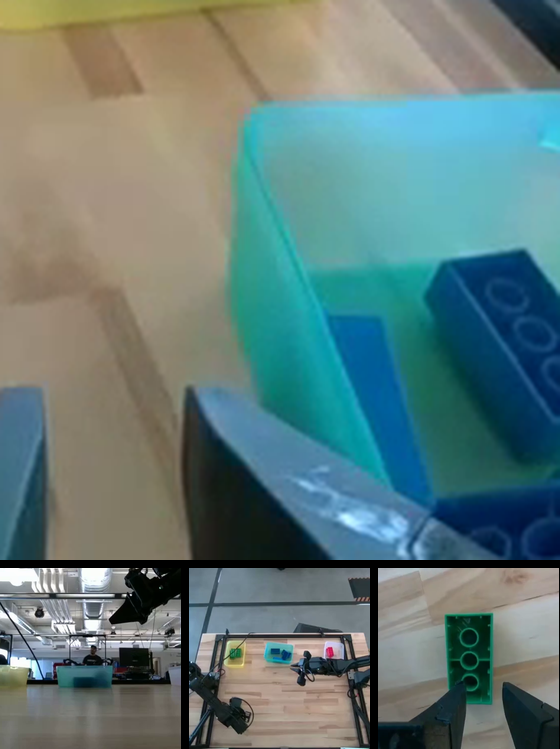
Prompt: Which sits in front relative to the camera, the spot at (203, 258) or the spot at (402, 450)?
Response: In this photo, of the spot at (203, 258) and the spot at (402, 450), the one closer to the camera is the spot at (402, 450).

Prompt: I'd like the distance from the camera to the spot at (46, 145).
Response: Along the camera's viewing axis, the spot at (46, 145) is 39.4 cm out.

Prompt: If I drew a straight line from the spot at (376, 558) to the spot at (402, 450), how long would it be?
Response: Taking depth into account, the spot at (376, 558) and the spot at (402, 450) are 22.2 cm apart.

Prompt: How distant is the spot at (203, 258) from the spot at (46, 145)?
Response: The distance of the spot at (46, 145) from the spot at (203, 258) is about 7.8 cm.

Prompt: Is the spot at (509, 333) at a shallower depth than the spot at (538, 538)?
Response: No.

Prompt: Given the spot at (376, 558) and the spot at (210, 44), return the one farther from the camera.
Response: Comparing the spot at (210, 44) and the spot at (376, 558), the more distant object is the spot at (210, 44).

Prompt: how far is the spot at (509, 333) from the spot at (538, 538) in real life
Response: The distance separating the spot at (538, 538) and the spot at (509, 333) is roughly 7.9 cm.

